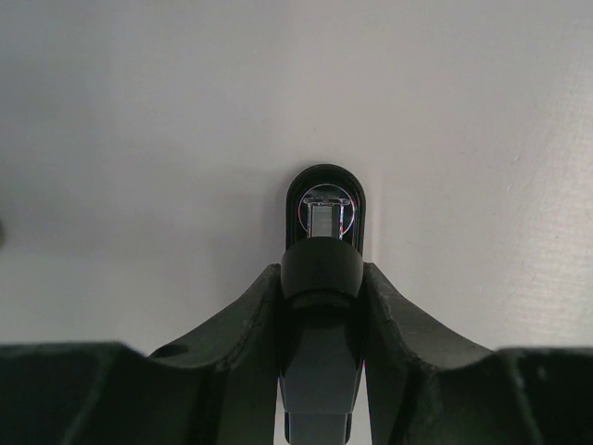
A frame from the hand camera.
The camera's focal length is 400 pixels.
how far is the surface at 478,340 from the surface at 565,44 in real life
15.7 cm
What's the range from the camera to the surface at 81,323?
26.4 cm
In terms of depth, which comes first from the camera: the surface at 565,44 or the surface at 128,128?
the surface at 565,44
